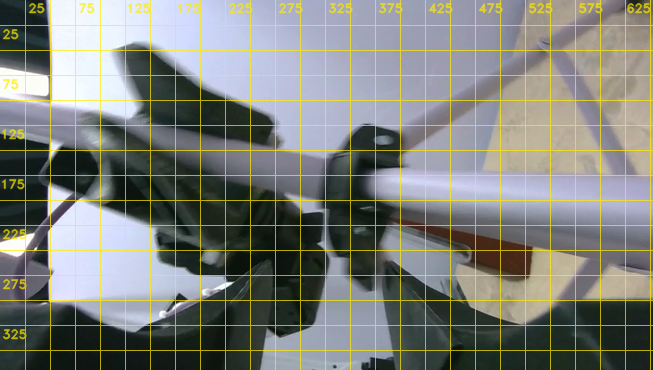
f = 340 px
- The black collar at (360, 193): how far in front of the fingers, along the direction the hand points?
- 0.5 cm.
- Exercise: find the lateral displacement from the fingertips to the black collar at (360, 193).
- Right 1.3 cm.
